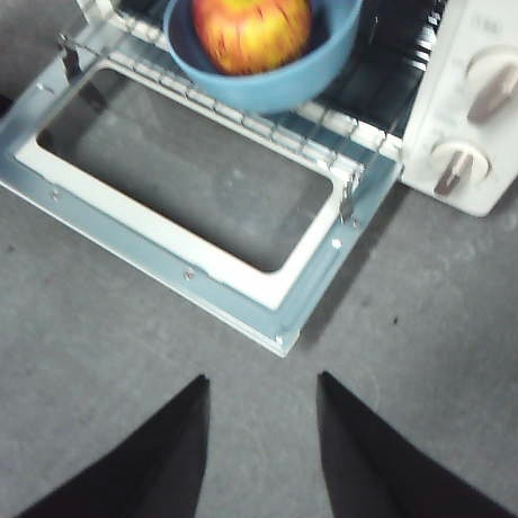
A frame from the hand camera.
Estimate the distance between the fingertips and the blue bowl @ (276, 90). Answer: ~21.0 cm
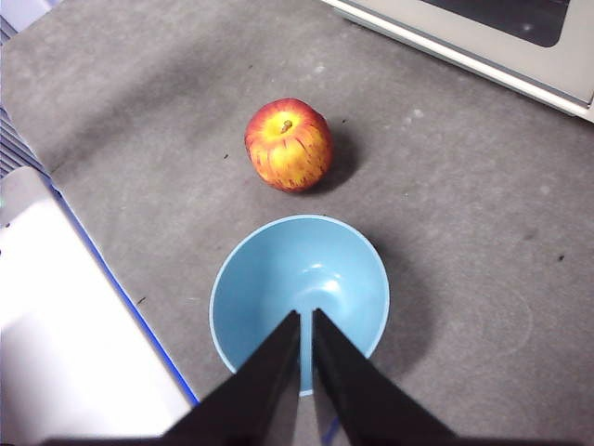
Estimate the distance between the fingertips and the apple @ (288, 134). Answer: ~23.2 cm
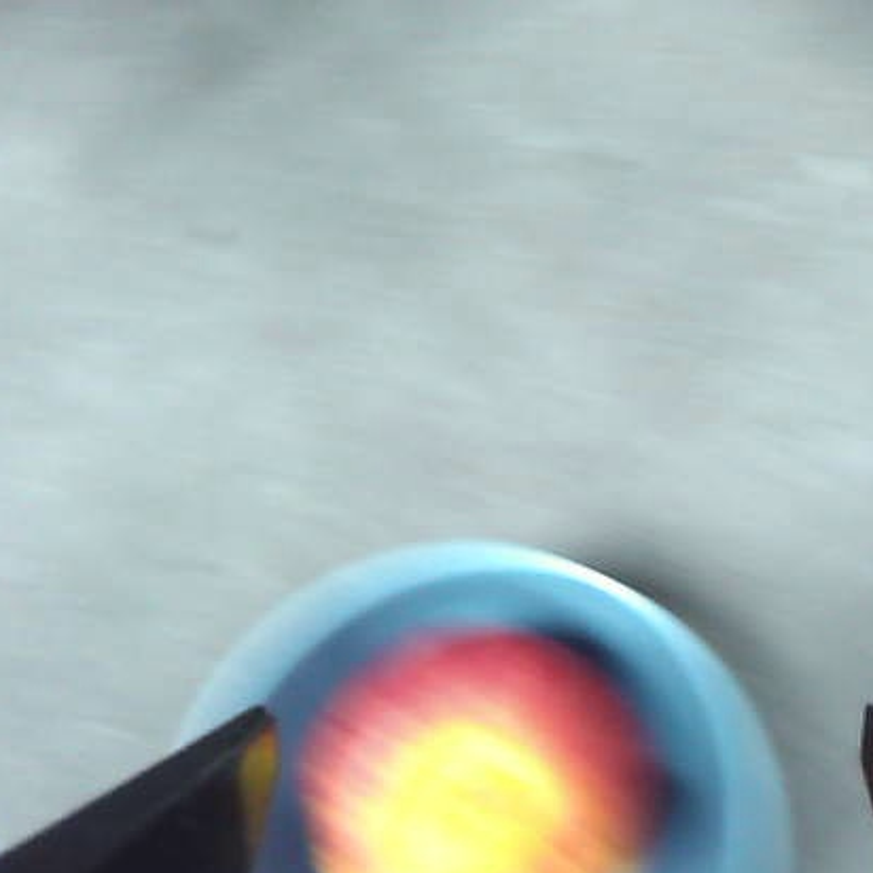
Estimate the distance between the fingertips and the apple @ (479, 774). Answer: ~7.3 cm
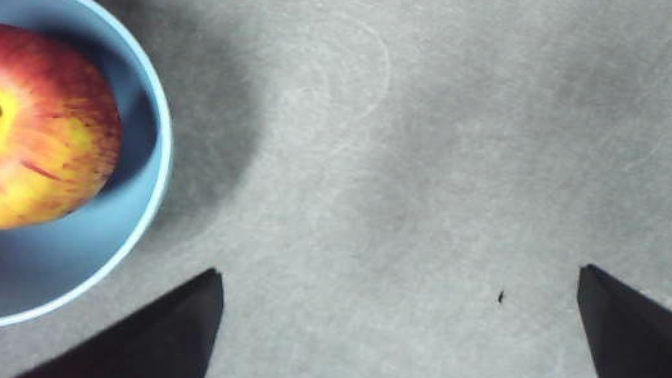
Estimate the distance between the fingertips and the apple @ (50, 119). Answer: ~13.7 cm
